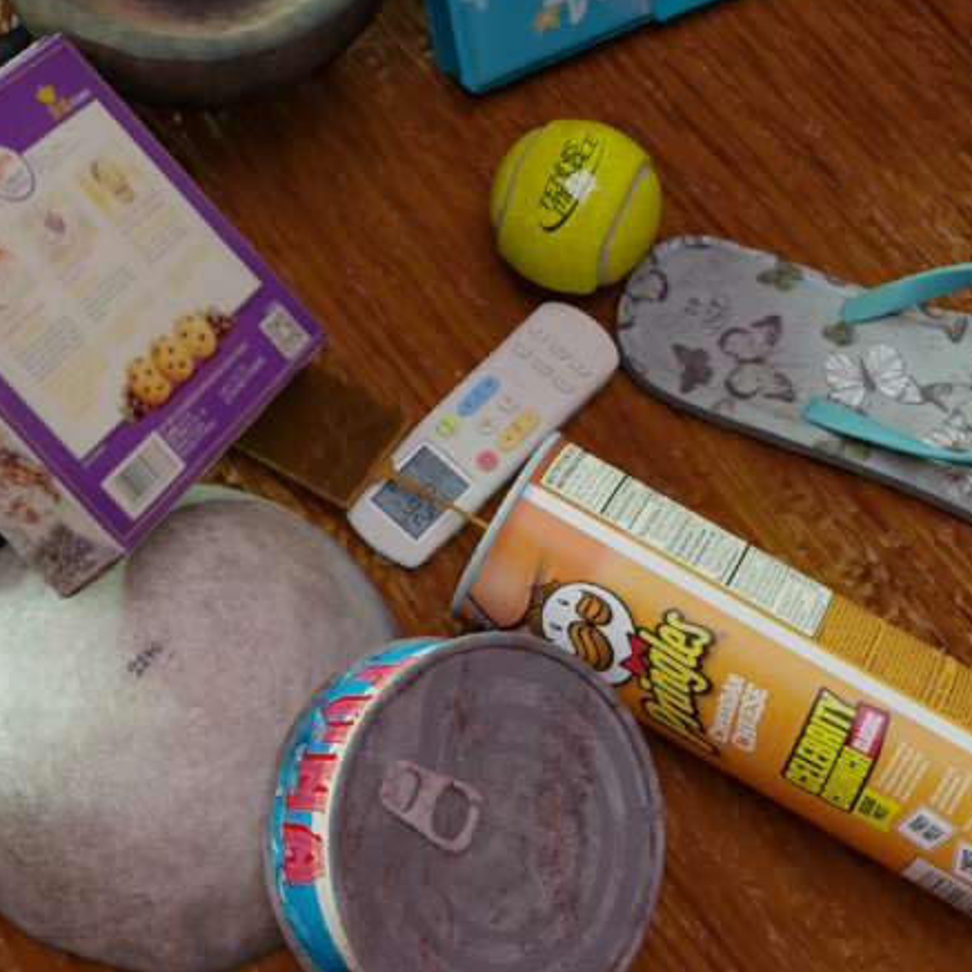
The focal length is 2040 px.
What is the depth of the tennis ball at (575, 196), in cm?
78.0
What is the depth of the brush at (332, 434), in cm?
75.3
